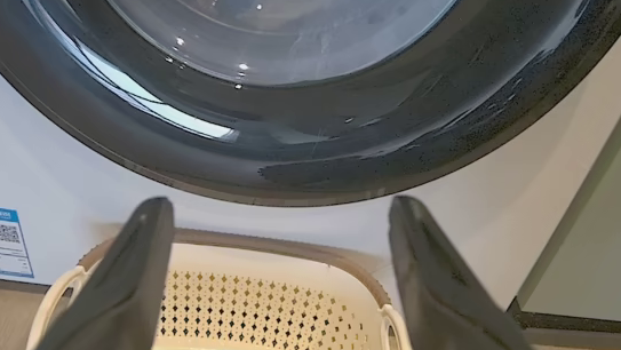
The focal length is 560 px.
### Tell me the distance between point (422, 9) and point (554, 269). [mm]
about 320 millimetres

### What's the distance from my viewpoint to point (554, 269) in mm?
about 563 millimetres

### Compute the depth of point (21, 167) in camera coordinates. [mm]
about 498 millimetres

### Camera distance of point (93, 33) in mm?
about 391 millimetres

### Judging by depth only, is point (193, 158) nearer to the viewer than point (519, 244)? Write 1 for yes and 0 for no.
1

